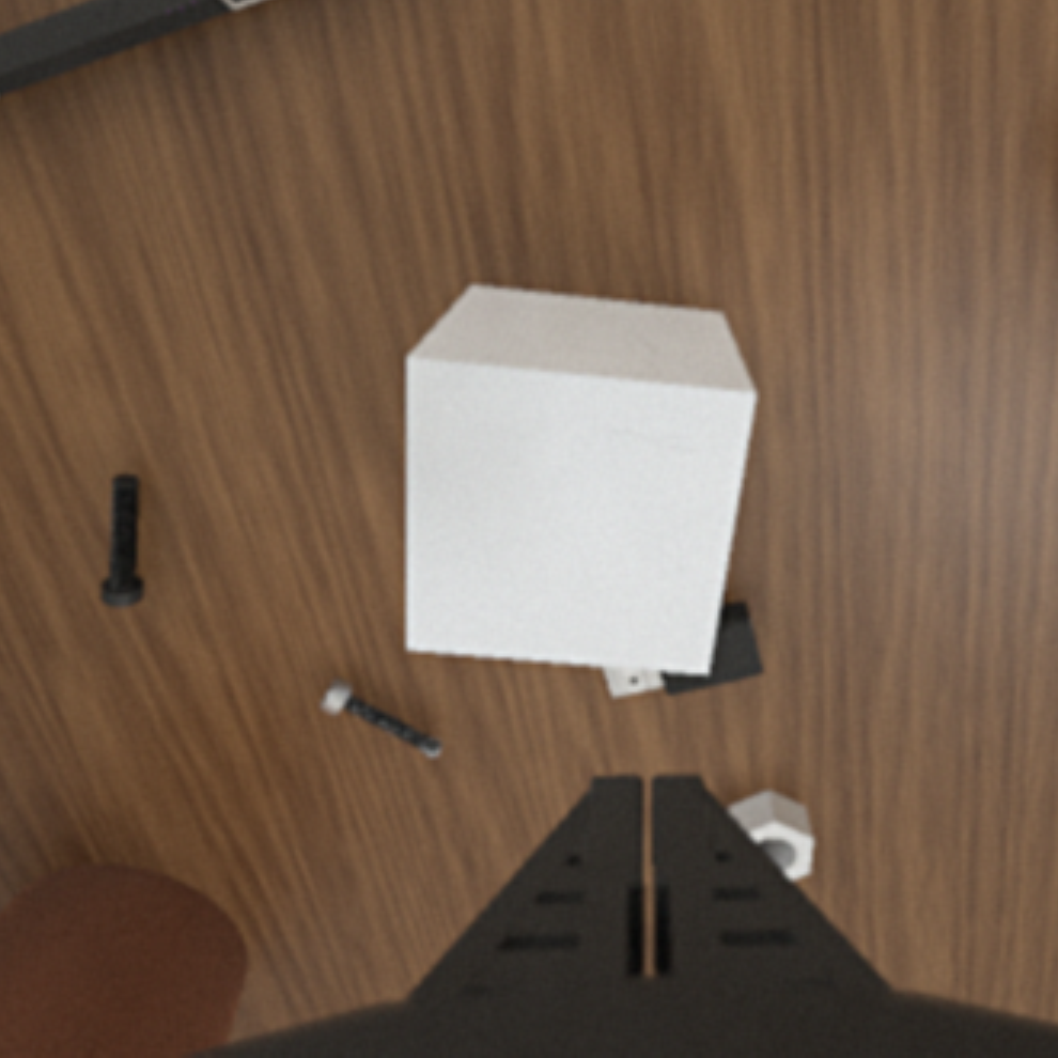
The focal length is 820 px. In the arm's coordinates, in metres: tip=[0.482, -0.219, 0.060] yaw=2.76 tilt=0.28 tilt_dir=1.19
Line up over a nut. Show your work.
Nut: pixel (783, 822)
Going straight down, the gripper lands at: (643, 605)
Error right in the image: about 0.033 m
Error up in the image: about -0.088 m
Image right, in the arm's axes = (cos(yaw), sin(yaw)) = (cos(2.76), sin(2.76)) = (-0.928, 0.372)
Image up, in the arm's axes = (-sin(yaw), cos(yaw)) = (-0.372, -0.928)
Move = error right * image right + error up * image up = 0.033 * (-0.928, 0.372) + (-0.088) * (-0.372, -0.928) = (0.002, 0.094) m
Goal = tip + move = (0.482, -0.219) + (0.002, 0.094) = (0.484, -0.125) m
Distance to move = sqrt(0.002^2 + 0.094^2) = 0.094 m
Lined up already (within 0.02 m)? 0.094 >= 0.02, so no
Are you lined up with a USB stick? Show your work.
USB stick: pixel (726, 665)
Going straight down, the gripper lands at: (643, 605)
Error right in the image: about 0.018 m
Error up in the image: about -0.041 m
Image right, in the arm's axes = (cos(yaw), sin(yaw)) = (cos(2.76), sin(2.76)) = (-0.928, 0.372)
Image up, in the arm's axes = (-sin(yaw), cos(yaw)) = (-0.372, -0.928)
Move = error right * image right + error up * image up = 0.018 * (-0.928, 0.372) + (-0.041) * (-0.372, -0.928) = (-0.001, 0.045) m
Goal = tip + move = (0.482, -0.219) + (-0.001, 0.045) = (0.481, -0.174) m
Distance to move = sqrt((-0.001)^2 + 0.045^2) = 0.045 m
Lined up (within 0.02 m)? 0.045 >= 0.02, so no
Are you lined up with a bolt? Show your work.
Bolt: pixel (376, 716)
Going straight down, the gripper lands at: (643, 605)
Error right in the image: about -0.061 m
Error up in the image: about -0.057 m
Image right, in the arm's axes = (cos(yaw), sin(yaw)) = (cos(2.76), sin(2.76)) = (-0.928, 0.372)
Image up, in the arm's axes = (-sin(yaw), cos(yaw)) = (-0.372, -0.928)
Move = error right * image right + error up * image up = -0.061 * (-0.928, 0.372) + (-0.057) * (-0.372, -0.928) = (0.078, 0.030) m
Goal = tip + move = (0.482, -0.219) + (0.078, 0.030) = (0.560, -0.189) m
Distance to move = sqrt(0.078^2 + 0.030^2) = 0.084 m
Lined up (within 0.02 m)? 0.084 >= 0.02, so no
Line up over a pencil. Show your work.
Pencil: pixel (142, 11)
Going straight down, the gripper lands at: (643, 605)
Error right in the image: about -0.078 m
Error up in the image: about 0.086 m
Image right, in the arm's axes = (cos(yaw), sin(yaw)) = (cos(2.76), sin(2.76)) = (-0.928, 0.372)
Image up, in the arm's axes = (-sin(yaw), cos(yaw)) = (-0.372, -0.928)
Move = error right * image right + error up * image up = -0.078 * (-0.928, 0.372) + 0.086 * (-0.372, -0.928) = (0.040, -0.109) m
Goal = tip + move = (0.482, -0.219) + (0.040, -0.109) = (0.522, -0.328) m
Distance to move = sqrt(0.040^2 + (-0.109)^2) = 0.116 m
Lined up already (within 0.02 m)? 0.116 >= 0.02, so no
